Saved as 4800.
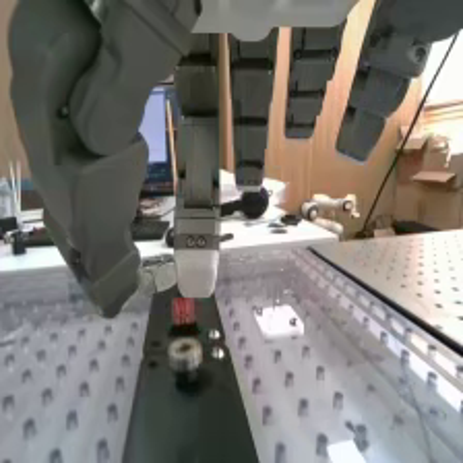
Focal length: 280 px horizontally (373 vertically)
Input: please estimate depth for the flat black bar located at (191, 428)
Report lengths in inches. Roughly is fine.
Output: 6 in
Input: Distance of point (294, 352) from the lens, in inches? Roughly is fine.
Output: 9 in
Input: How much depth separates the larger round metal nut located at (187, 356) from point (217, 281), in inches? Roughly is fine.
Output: 7 in
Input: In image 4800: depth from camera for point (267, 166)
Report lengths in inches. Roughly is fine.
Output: 103 in
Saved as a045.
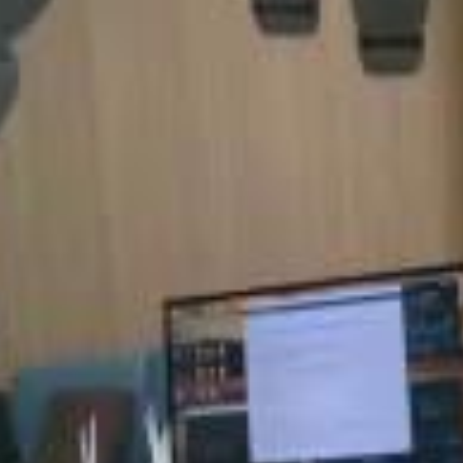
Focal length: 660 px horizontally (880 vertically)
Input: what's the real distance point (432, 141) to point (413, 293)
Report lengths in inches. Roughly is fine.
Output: 65 in
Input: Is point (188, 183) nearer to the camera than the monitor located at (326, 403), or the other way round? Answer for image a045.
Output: the monitor located at (326, 403)
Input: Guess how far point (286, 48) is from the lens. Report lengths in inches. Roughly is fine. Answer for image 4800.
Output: 99 in
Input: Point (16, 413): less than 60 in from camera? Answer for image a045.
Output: no
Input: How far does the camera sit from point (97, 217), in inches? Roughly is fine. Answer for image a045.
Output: 109 in
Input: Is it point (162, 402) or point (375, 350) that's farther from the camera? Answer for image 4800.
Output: point (375, 350)
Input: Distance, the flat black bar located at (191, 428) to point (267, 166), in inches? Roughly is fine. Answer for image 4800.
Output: 100 in
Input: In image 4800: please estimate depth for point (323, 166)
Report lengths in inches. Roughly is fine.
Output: 109 in
